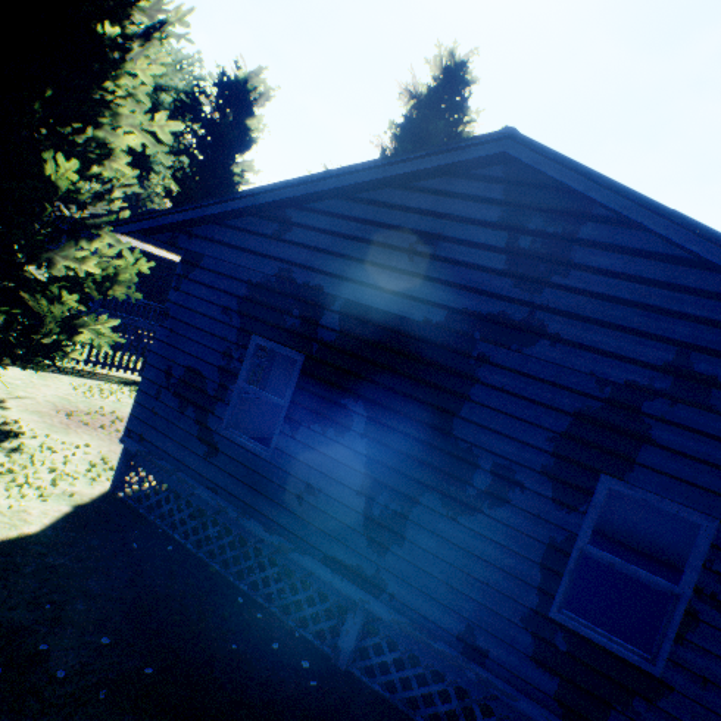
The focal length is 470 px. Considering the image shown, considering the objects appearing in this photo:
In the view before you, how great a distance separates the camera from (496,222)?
564 centimetres

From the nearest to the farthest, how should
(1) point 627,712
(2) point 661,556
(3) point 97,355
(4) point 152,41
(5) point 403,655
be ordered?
(1) point 627,712, (5) point 403,655, (4) point 152,41, (2) point 661,556, (3) point 97,355

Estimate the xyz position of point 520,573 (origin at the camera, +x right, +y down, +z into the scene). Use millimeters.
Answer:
(1736, 2302, 5093)

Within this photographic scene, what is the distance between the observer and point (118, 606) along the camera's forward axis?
5714 mm

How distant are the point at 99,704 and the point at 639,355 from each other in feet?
20.4

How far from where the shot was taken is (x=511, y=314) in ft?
17.9

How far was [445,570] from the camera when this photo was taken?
5.47 m

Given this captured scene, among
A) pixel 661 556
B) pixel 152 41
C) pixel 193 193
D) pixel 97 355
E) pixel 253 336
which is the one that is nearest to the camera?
pixel 253 336

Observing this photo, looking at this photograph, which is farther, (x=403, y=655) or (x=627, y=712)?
(x=403, y=655)

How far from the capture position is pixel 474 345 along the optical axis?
561 cm

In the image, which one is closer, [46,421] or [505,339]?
[505,339]

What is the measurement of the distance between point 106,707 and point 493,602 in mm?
3937

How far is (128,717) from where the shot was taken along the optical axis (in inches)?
173

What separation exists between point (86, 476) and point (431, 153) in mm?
7943

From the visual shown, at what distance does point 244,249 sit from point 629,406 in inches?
227

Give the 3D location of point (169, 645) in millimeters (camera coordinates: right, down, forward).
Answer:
(-2157, 3228, 5403)

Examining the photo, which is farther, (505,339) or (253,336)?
(253,336)

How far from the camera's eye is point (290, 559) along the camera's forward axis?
6.57 metres

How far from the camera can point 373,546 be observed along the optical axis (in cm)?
592

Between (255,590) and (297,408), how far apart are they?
2774 millimetres

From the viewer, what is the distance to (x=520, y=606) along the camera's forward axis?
5057mm

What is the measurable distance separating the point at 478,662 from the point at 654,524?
33.8 feet

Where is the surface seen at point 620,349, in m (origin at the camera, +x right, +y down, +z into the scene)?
(2.72, -0.12, 4.88)
